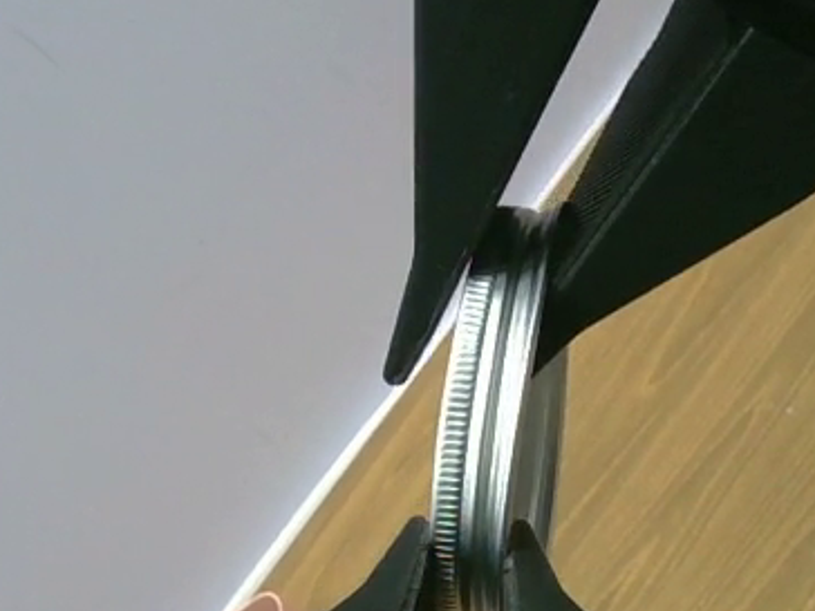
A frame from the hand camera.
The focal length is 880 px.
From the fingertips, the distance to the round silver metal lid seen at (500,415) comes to 3.2 centimeters.
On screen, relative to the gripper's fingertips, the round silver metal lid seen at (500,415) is higher.
